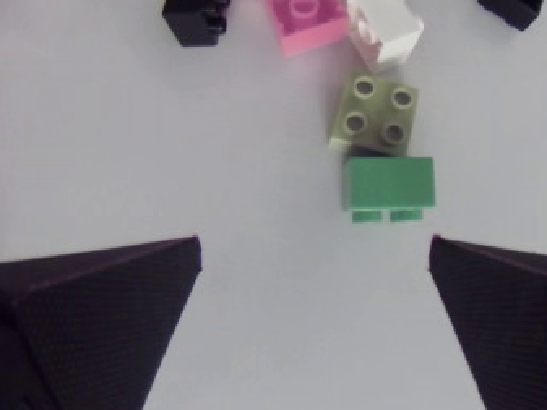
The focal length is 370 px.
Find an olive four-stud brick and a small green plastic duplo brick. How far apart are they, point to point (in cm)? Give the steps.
Olive four-stud brick: pixel (379, 114), depth ≈ 14.8 cm
Small green plastic duplo brick: pixel (390, 187), depth ≈ 13.1 cm
Offset in the image plane ≈ 2.8 cm
Depth offset = 14.8 − 13.1 = 1.7 cm
Straight-line distance = √(offset in the image plane² + depth offset²) = √(2.8² + 1.7²) = 3.3 cm
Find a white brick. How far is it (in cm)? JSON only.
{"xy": [383, 21], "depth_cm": 14.6}
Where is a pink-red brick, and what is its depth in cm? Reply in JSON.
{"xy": [305, 10], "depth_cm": 16.0}
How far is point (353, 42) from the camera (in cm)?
17.6
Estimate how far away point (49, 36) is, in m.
0.17
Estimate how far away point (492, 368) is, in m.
0.07
